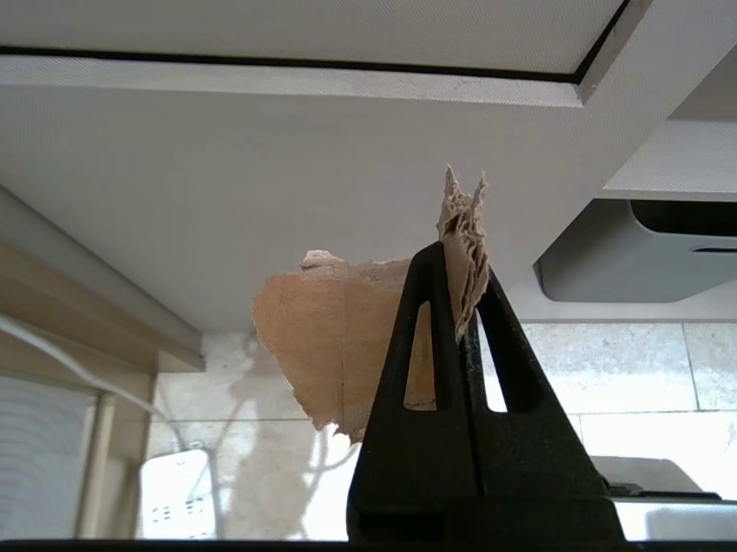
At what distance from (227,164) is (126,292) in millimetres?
303

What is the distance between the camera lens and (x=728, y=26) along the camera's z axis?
0.683 feet

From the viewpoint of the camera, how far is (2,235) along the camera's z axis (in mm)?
363

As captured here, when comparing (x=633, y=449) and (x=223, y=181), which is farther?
(x=633, y=449)

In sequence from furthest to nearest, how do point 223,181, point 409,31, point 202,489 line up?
point 202,489
point 223,181
point 409,31

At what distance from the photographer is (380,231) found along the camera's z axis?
42.1 cm

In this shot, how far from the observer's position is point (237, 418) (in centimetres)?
79.0

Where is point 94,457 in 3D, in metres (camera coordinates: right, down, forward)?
(-0.340, 0.226, 0.640)

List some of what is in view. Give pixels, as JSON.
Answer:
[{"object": "torn tan paper scrap", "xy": [343, 338]}]

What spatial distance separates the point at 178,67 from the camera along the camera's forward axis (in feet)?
0.852

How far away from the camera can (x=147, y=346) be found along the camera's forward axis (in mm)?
636

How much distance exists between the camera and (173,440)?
778 millimetres

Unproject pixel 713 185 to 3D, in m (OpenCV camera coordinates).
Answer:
(0.277, -0.073, 0.380)

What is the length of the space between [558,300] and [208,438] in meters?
0.583

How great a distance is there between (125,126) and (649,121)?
29.4 cm

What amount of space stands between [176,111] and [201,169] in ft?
0.198

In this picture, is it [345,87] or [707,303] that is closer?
[345,87]

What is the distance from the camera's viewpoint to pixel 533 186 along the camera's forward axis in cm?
34.7
